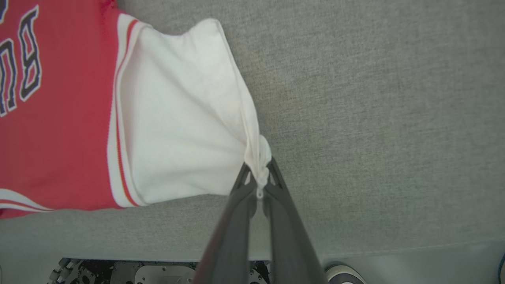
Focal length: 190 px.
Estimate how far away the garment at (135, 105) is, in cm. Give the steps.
Physical size ≈ 12.2 cm
Opposite edges: (135, 19), (135, 205)
Size in the image = 205 - 19 = 186 px
Distance = focal length * physical size / size in the image = 190 * 12.2 / 186 = 12.5 cm
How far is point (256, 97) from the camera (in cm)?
12.1
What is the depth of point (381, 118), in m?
0.117
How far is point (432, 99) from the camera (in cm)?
10.8
